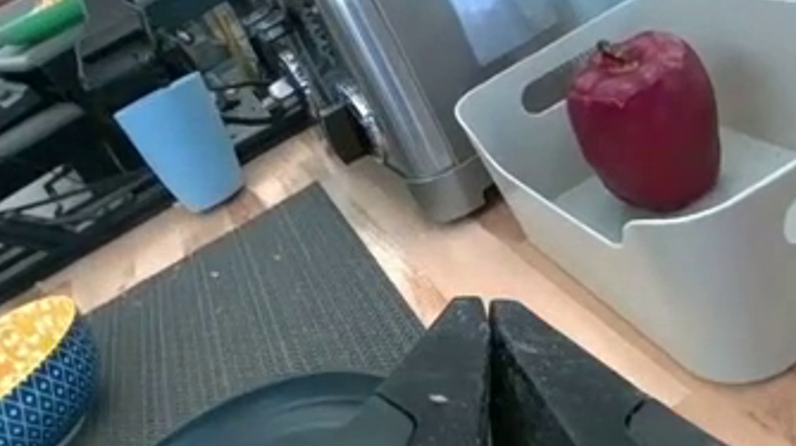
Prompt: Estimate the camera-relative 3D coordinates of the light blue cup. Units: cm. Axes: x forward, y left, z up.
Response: 64.2, 20.5, 6.5

